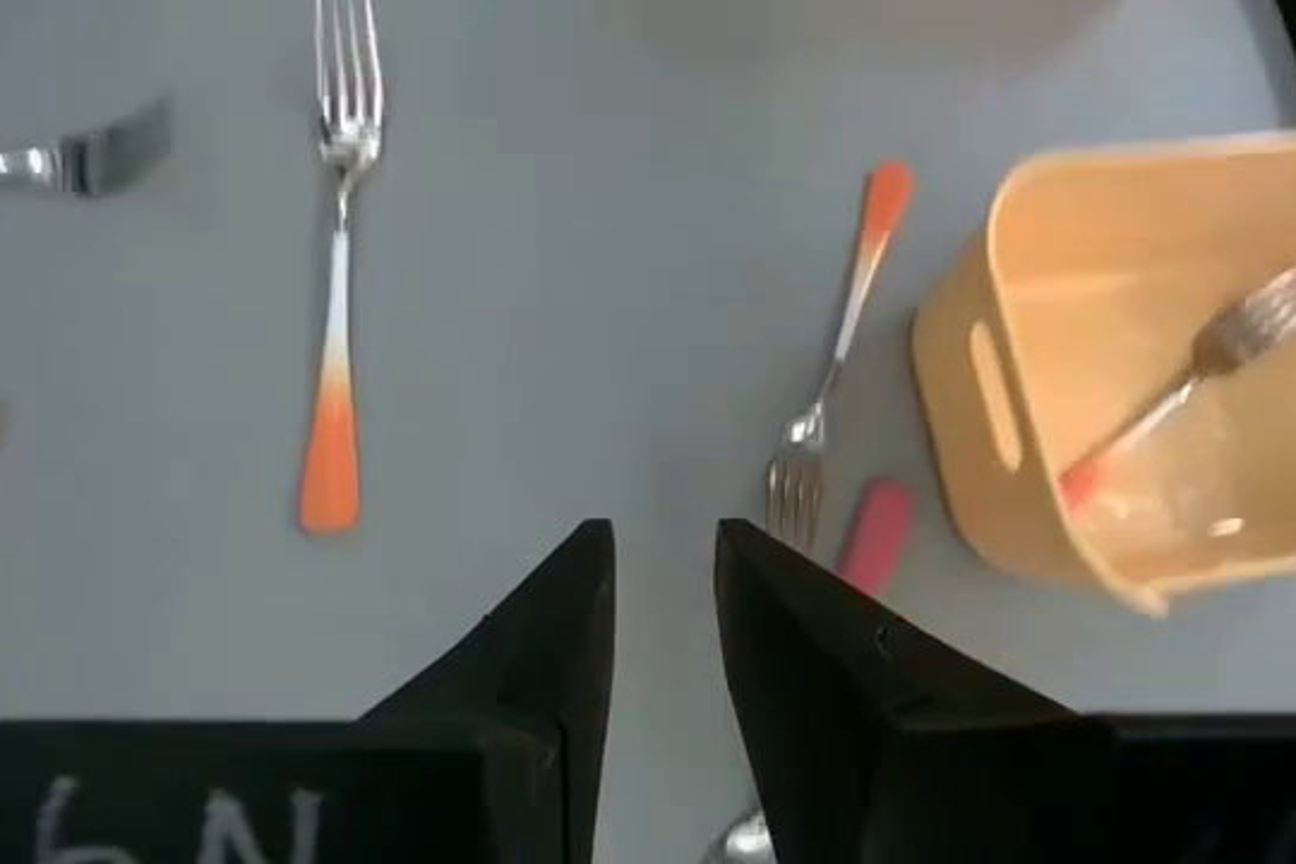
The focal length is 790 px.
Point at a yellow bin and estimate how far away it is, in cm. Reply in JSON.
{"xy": [1136, 236], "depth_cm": 30.5}
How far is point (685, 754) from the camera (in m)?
0.268
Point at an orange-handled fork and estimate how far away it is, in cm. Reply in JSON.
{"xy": [332, 423], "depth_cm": 27.7}
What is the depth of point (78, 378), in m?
0.273
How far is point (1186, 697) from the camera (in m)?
0.294
